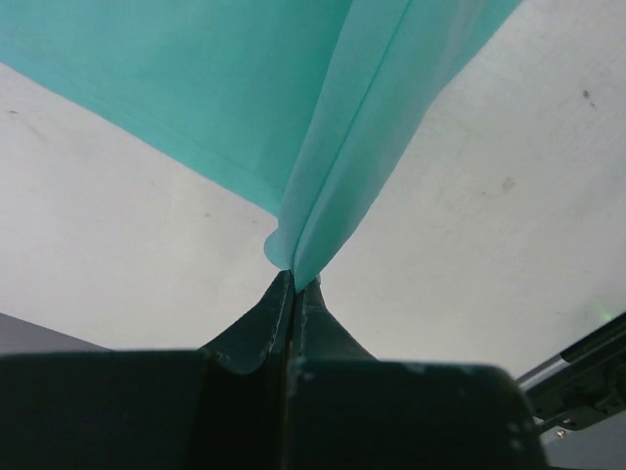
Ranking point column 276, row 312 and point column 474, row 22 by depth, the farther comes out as point column 474, row 22.
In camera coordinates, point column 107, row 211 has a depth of 24.0 centimeters.
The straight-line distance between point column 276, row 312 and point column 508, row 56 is 15.5 centimeters.
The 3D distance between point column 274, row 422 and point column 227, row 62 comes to 16.3 centimeters.
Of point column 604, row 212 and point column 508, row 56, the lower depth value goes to point column 508, row 56.
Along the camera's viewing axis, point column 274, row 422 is 6.4 centimeters out.
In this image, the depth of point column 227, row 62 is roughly 17.7 centimeters.
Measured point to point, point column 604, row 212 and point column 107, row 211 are 29.3 centimeters apart.
